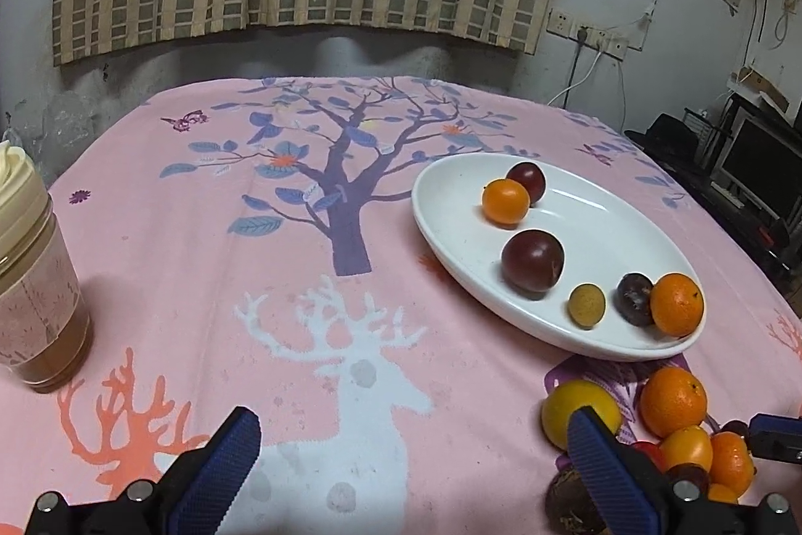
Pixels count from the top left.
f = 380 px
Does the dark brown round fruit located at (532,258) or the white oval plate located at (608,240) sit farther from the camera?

The white oval plate

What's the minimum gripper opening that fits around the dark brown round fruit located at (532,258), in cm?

4.1 centimeters

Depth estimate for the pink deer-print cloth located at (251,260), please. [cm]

23.7 centimeters

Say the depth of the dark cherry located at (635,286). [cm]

24.3 centimeters

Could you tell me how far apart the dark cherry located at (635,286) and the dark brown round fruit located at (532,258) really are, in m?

0.090 meters

